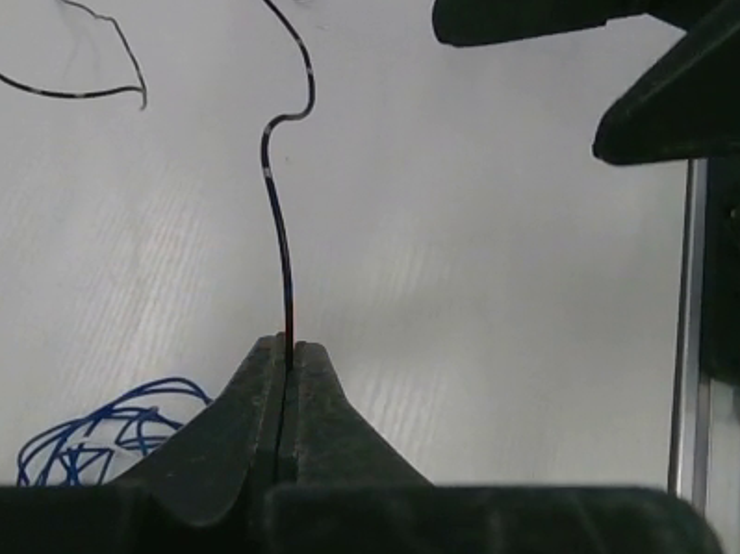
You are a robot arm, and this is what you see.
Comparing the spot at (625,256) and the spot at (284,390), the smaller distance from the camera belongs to the spot at (284,390).
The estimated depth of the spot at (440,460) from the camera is 0.353 metres.
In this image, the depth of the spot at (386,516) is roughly 0.032 metres.
